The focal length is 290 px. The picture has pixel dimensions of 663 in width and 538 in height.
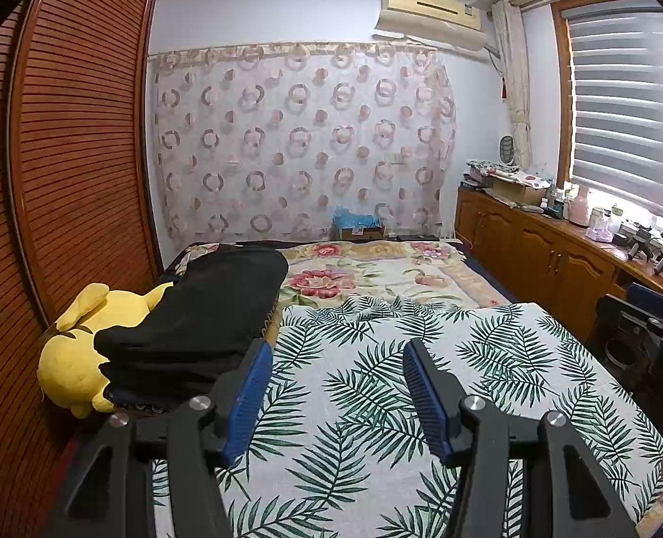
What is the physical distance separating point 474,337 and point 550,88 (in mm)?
2140

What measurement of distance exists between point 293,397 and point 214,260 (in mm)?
229

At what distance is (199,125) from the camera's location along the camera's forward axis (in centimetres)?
173.5

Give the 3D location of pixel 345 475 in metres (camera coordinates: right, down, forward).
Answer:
(0.012, 0.204, 0.236)

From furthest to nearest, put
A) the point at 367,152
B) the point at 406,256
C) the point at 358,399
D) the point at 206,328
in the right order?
the point at 367,152, the point at 406,256, the point at 358,399, the point at 206,328

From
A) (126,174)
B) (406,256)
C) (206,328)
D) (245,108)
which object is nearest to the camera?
(206,328)

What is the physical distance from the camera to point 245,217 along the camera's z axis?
206.2cm

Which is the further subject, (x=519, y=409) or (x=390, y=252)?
(x=390, y=252)

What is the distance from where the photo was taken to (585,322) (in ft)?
3.346

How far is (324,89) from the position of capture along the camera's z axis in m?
1.776

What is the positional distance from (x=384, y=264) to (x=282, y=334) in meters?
0.971

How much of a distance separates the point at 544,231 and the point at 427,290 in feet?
2.916

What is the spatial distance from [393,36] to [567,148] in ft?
4.886

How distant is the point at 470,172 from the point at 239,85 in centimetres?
185.2

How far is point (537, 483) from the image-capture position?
0.047 m

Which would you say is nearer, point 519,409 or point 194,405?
point 194,405

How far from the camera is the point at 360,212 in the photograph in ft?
7.117

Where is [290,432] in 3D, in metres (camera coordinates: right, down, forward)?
(-0.047, 0.180, 0.284)

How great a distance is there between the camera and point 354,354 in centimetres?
40.6

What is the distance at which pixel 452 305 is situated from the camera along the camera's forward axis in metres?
1.013

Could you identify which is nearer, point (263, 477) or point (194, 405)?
point (194, 405)

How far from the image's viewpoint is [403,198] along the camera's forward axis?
214.2 cm

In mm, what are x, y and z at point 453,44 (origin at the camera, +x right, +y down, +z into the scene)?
(950, -1793, 1657)
